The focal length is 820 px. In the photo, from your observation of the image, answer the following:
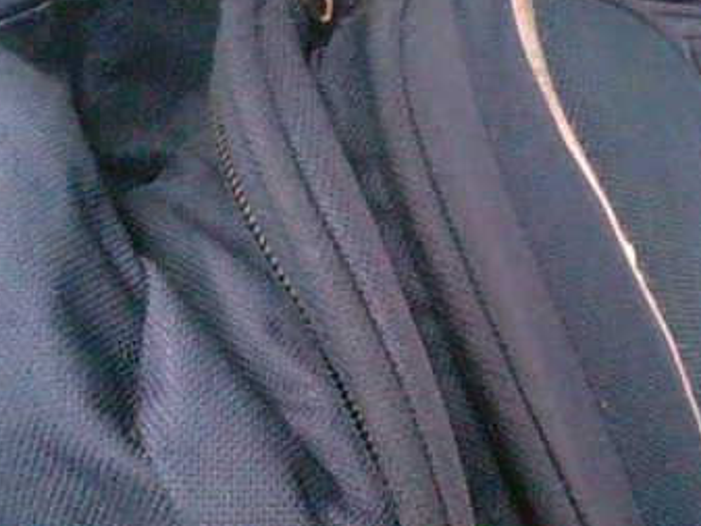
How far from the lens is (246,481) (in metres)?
0.104

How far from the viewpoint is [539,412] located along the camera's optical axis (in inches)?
4.41

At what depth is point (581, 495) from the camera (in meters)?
0.111

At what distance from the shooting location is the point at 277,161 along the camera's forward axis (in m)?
0.096

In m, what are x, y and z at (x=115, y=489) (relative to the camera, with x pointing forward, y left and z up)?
(0.105, 0.029, -0.029)

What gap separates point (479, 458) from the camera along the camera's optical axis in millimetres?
112

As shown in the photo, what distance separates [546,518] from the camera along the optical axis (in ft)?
0.361

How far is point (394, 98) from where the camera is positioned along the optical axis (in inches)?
4.87

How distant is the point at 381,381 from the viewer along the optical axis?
0.085 m

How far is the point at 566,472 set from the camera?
111mm
